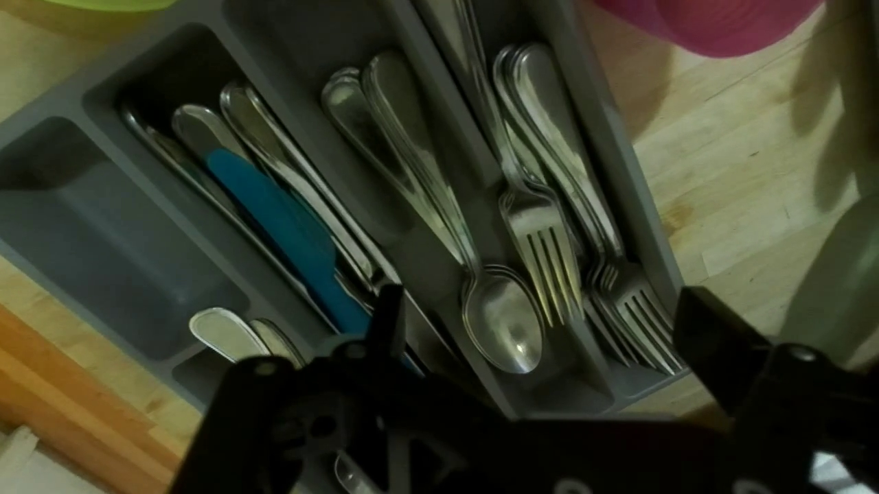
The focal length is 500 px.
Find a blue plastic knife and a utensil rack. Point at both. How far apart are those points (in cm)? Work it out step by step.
Blue plastic knife: pixel (285, 226), depth ≈ 24.0 cm
Utensil rack: pixel (113, 230), depth ≈ 25.2 cm
Difference across the image ≈ 8.9 cm
Depth difference = 25.2 − 24.0 = 1.2 cm
Distance = √(difference across the image² + depth difference²) = √(8.9² + 1.2²) = 9.0 cm
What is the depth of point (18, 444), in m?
1.411
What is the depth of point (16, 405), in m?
1.390
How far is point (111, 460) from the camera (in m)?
1.538
